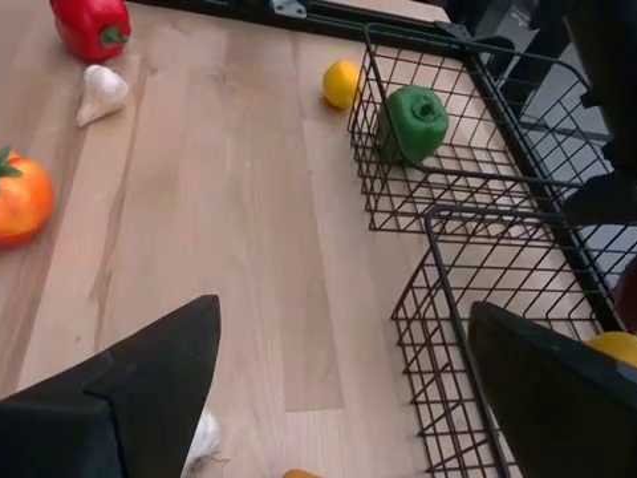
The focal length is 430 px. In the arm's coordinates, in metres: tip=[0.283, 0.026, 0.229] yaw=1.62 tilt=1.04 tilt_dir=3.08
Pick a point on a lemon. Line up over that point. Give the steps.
Lemon: at (623, 345)
Where the gripper would land: below the image
Gap right in the image ≈ 0.312 m
Gap up in the image ≈ 0.110 m
Image right, in the arm's axes = (cos(yaw), sin(yaw)) = (cos(1.62), sin(1.62)) = (-0.049, 0.999)
Image up, in the arm's axes = (-sin(yaw), cos(yaw)) = (-0.999, -0.049)
Move = gap right × image right + gap up × image up = 0.312 × (-0.049, 0.999) + 0.110 × (-0.999, -0.049) = (-0.125, 0.306) m
New position = tip + move = (0.283, 0.026) + (-0.125, 0.306) = (0.158, 0.332) m
Length of the move = √((-0.125)² + 0.306²) = 0.331 m
Lined up before moving (within 0.02 m)? 0.331 ≥ 0.02, so no
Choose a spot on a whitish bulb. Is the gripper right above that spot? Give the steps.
Whitish bulb: at (207, 433)
Where the gripper would land: below the image
Gap right in the image ≈ -0.040 m
Gap up in the image ≈ 0.020 m
Image right, in the arm's axes = (cos(yaw), sin(yaw)) = (cos(1.62), sin(1.62)) = (-0.049, 0.999)
Image up, in the arm's axes = (-sin(yaw), cos(yaw)) = (-0.999, -0.049)
Move = gap right × image right + gap up × image up = -0.040 × (-0.049, 0.999) + 0.020 × (-0.999, -0.049) = (-0.018, -0.041) m
New position = tip + move = (0.283, 0.026) + (-0.018, -0.041) = (0.265, -0.015) m
Length of the move = √((-0.018)² + (-0.041)²) = 0.045 m
Lined up (within 0.02 m)? 0.045 ≥ 0.02, so no
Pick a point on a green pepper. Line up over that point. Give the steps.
Green pepper: at (414, 106)
Where the gripper would land: below the image
Gap right in the image ≈ 0.138 m
Gap up in the image ≈ 0.360 m
Image right, in the arm's axes = (cos(yaw), sin(yaw)) = (cos(1.62), sin(1.62)) = (-0.049, 0.999)
Image up, in the arm's axes = (-sin(yaw), cos(yaw)) = (-0.999, -0.049)
Move = gap right × image right + gap up × image up = 0.138 × (-0.049, 0.999) + 0.360 × (-0.999, -0.049) = (-0.366, 0.120) m
New position = tip + move = (0.283, 0.026) + (-0.366, 0.120) = (-0.083, 0.146) m
Length of the move = √((-0.366)² + 0.120²) = 0.385 m
Lined up before moving (within 0.02 m)? 0.385 ≥ 0.02, so no
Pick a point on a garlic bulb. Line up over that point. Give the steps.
Garlic bulb: at (104, 85)
Where the gripper would land: below the image
Gap right in the image ≈ -0.189 m
Gap up in the image ≈ 0.340 m
Image right, in the arm's axes = (cos(yaw), sin(yaw)) = (cos(1.62), sin(1.62)) = (-0.049, 0.999)
Image up, in the arm's axes = (-sin(yaw), cos(yaw)) = (-0.999, -0.049)
Move = gap right × image right + gap up × image up = -0.189 × (-0.049, 0.999) + 0.340 × (-0.999, -0.049) = (-0.330, -0.205) m
New position = tip + move = (0.283, 0.026) + (-0.330, -0.205) = (-0.047, -0.179) m
Length of the move = √((-0.330)² + (-0.205)²) = 0.388 m
Lined up before moving (within 0.02 m)? 0.388 ≥ 0.02, so no
